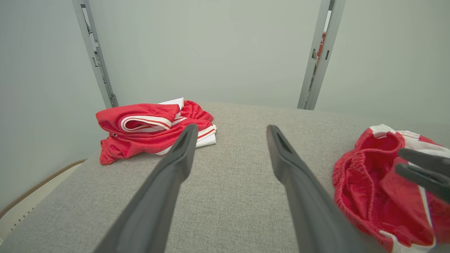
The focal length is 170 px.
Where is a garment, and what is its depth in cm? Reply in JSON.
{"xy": [144, 127], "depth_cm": 29.3}
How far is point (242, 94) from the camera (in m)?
0.795
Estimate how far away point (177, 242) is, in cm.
19.1
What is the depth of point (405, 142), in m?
0.241
